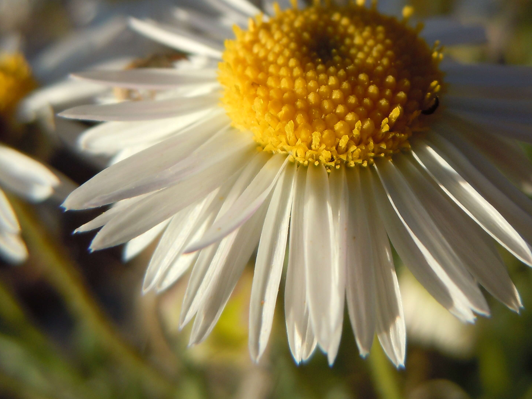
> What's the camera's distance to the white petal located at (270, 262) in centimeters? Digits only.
5.0
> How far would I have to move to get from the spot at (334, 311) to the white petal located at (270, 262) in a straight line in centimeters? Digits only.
0.5
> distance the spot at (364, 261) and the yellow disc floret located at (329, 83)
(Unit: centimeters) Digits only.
1.2
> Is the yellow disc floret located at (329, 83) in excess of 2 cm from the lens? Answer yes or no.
yes
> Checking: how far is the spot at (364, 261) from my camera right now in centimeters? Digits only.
5.0
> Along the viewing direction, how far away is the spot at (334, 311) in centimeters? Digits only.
4.6
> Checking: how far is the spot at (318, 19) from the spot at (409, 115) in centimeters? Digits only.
1.1
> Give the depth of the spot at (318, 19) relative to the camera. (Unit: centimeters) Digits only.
5.9
